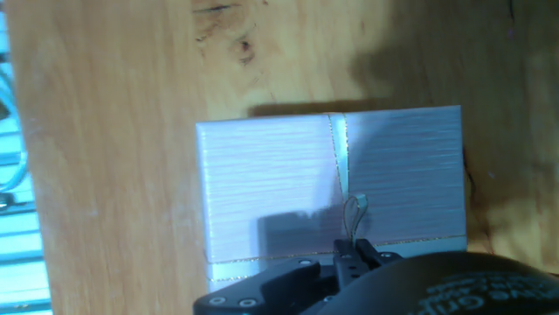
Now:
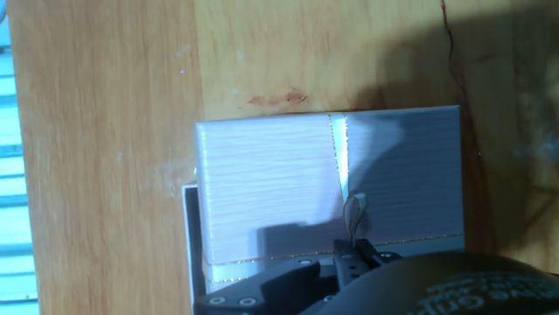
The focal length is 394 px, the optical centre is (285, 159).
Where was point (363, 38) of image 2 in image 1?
hidden
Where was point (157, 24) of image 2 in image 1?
[178, 176]
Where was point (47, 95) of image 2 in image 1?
[72, 251]
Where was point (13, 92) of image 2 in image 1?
[38, 248]
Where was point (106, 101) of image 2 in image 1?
[131, 254]
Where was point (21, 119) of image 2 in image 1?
[48, 275]
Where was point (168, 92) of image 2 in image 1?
[191, 242]
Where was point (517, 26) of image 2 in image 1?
[537, 165]
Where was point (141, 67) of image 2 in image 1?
[164, 220]
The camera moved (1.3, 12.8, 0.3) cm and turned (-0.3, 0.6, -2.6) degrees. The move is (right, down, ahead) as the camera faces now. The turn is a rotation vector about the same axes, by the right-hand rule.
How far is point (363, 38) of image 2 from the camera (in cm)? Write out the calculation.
Match in image 1: hidden, so can't triangulate
Depth by eye ≈ 34.7 cm
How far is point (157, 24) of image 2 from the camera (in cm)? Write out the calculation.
Match in image 1: (178, 176)
Lens distortion: small
Corrected for the turn = (178, 176) rotated by (0.3, -0.6, 2.6) degrees = (173, 169)
Disparity in y = 169 − 24 = 145 px
Pixels from centre = 169 − 159 = 10 px
Depth = (focal length × move down − pixels from centre × move ahead) / disparity = (394 × 12.8 − 10 × 0.3) / 145 = (5043.2 − 3) / 145 = 5040.2 / 145 = 34.8 cm
